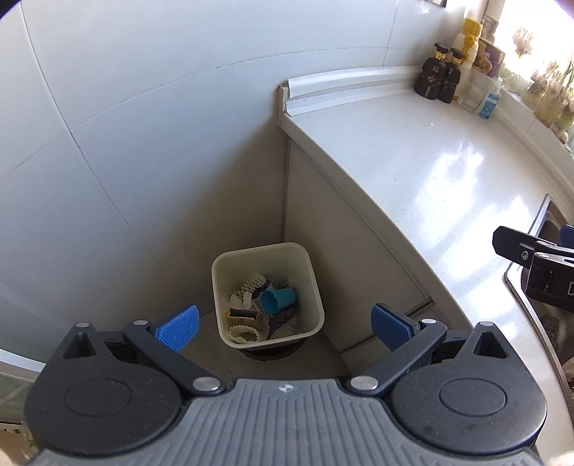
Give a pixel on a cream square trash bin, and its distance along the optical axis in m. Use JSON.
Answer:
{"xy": [313, 286], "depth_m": 0.519}

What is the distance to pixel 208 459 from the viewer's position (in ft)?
0.11

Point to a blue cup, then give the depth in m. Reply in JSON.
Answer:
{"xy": [278, 300], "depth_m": 0.584}

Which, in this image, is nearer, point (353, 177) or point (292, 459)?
point (292, 459)

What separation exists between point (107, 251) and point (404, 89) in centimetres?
70.0

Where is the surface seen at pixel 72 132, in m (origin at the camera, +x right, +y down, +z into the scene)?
(-0.258, -0.131, 0.221)

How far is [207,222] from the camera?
51.4cm

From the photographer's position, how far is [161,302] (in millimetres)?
633

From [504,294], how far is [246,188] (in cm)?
47.6

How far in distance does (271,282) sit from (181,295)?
0.25 metres

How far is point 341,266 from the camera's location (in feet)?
1.62

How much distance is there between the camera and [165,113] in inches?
11.47

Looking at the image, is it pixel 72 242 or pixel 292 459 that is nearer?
pixel 292 459

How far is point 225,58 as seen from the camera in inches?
10.86

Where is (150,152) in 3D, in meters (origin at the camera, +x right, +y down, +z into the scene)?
(-0.190, -0.122, 0.321)

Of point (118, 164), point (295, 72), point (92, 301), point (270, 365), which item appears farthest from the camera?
point (270, 365)

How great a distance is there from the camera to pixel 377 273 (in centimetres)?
39.4

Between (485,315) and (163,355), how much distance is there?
13.29 inches

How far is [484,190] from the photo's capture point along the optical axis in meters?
0.36
